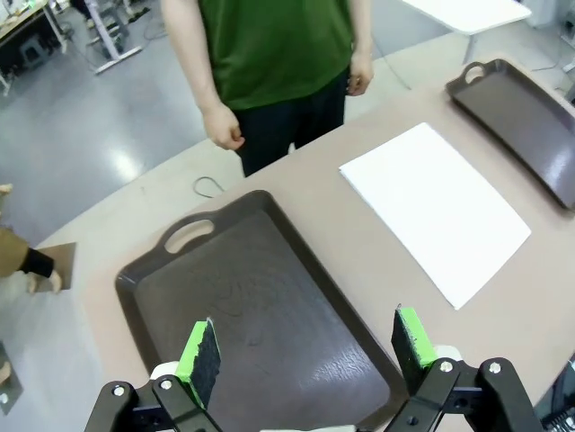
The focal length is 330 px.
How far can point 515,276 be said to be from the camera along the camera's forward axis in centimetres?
42.2

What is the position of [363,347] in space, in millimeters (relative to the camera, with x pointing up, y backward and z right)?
(-170, -399, 102)

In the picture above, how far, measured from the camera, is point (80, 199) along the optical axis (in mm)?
1758

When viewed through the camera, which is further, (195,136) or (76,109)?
(76,109)

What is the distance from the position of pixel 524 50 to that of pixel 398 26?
123.3 centimetres

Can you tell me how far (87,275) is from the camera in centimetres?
149.6

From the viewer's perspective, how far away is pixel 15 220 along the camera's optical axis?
1765 millimetres

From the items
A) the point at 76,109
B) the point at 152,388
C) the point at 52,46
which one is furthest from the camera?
the point at 52,46

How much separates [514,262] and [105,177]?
206.5cm

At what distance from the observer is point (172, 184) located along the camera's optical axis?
171.1 cm

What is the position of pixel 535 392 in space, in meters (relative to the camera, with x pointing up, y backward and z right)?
(-0.261, -0.331, 0.374)

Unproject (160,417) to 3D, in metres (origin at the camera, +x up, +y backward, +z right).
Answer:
(-0.066, -0.088, -0.042)

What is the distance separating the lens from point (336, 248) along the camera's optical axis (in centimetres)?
48.2

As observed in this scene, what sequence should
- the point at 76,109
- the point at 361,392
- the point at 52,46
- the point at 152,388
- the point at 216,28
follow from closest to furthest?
the point at 152,388, the point at 361,392, the point at 216,28, the point at 76,109, the point at 52,46

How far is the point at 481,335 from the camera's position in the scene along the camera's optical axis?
1.282 feet

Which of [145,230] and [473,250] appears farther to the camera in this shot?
[145,230]

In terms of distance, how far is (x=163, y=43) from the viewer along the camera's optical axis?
2.559m

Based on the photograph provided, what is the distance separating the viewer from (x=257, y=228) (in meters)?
0.504

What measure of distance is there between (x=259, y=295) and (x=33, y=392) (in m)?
1.730

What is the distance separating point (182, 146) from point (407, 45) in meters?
1.801

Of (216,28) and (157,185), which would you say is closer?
(216,28)

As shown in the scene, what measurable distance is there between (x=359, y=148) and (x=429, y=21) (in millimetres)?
2632

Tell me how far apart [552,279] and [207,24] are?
2.561 ft
